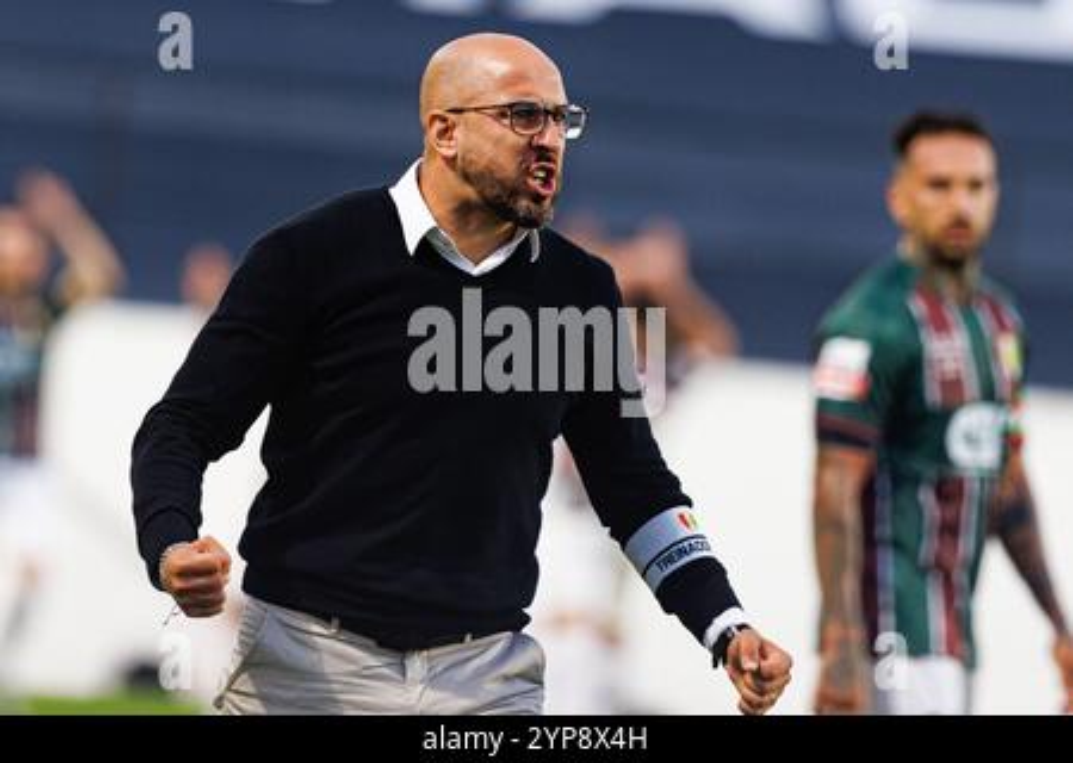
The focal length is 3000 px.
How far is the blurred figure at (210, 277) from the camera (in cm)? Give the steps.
Endpoints: (206, 242), (206, 312)
True size ≈ 34.2 cm
Apparent size = 312 − 242 = 70 px
Distance from the camera = focal length × true size ÷ apparent size = 3000 × 34.2 ÷ 70 = 1465.7 cm
